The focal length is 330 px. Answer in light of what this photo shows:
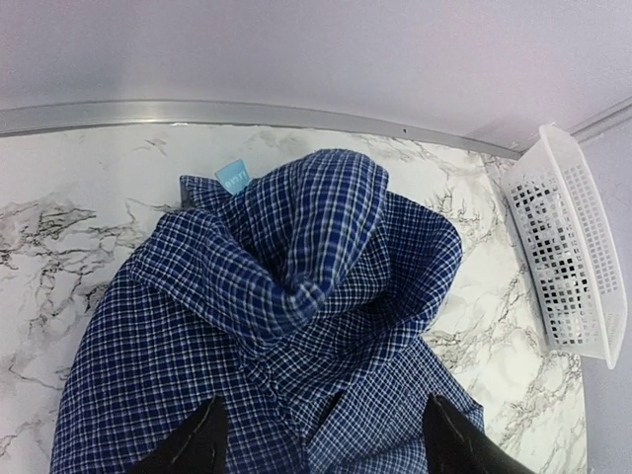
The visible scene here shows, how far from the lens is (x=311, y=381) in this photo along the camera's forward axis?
176mm

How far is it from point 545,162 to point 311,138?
0.302m

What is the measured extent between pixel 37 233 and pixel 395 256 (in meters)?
0.243

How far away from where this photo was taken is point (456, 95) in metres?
0.321

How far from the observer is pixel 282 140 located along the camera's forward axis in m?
0.265

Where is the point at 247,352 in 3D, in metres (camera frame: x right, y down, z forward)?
(-0.038, 0.055, 0.161)

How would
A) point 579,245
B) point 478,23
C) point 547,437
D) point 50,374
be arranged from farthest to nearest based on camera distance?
point 547,437 > point 579,245 > point 478,23 > point 50,374

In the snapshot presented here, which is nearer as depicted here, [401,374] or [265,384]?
[265,384]

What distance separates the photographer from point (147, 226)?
0.633ft

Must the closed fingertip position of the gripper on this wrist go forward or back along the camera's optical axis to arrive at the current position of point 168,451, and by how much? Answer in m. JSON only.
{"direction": "back", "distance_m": 0.032}

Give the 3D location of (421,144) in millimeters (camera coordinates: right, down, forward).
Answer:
(115, -115, 364)

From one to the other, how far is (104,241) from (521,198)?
1.557 ft

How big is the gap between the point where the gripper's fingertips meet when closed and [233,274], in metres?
0.068

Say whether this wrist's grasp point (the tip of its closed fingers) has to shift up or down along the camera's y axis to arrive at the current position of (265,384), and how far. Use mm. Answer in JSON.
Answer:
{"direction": "down", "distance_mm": 21}

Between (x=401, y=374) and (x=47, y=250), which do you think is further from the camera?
(x=401, y=374)

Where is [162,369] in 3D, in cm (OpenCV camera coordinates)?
(-7.9, 6.3, 14.5)

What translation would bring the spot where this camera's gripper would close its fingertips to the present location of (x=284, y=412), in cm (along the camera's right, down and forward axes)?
(-2.1, 3.6, 6.7)

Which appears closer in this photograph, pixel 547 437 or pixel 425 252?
pixel 425 252

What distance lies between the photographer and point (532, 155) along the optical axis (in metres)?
0.369

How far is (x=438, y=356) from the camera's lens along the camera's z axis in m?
0.287

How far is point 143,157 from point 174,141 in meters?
0.026

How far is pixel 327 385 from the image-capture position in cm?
17.2

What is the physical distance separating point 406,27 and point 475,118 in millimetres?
221

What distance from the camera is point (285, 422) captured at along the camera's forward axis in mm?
158

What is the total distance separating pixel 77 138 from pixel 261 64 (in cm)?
14.3

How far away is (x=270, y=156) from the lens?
25.5 cm

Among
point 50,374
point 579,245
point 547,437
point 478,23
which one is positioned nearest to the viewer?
point 50,374
